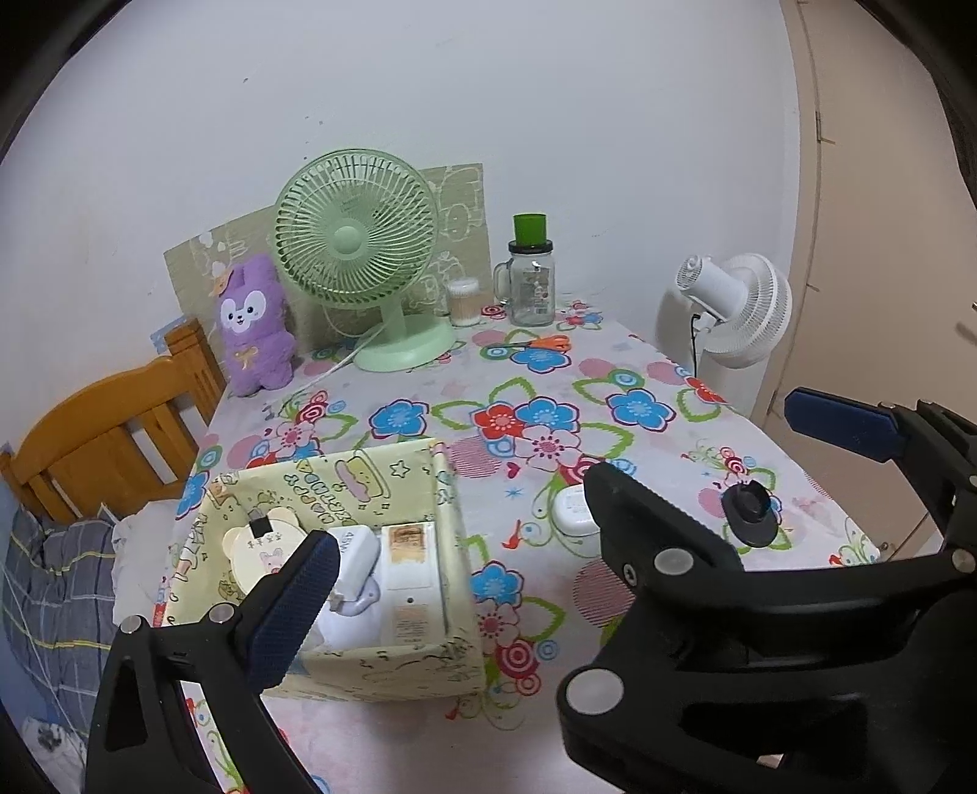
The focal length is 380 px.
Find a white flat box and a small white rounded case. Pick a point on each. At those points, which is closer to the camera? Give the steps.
White flat box: at (411, 576), depth ≈ 24.9 cm
Small white rounded case: at (571, 510), depth ≈ 29.8 cm
Compare the depths: 24.9 < 29.8
Answer: white flat box
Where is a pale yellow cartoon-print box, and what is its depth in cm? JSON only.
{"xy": [397, 477], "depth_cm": 26.7}
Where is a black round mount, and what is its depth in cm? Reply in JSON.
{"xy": [751, 510], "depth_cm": 27.2}
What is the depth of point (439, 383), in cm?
50.0
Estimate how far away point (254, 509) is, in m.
0.264
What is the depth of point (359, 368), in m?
0.559
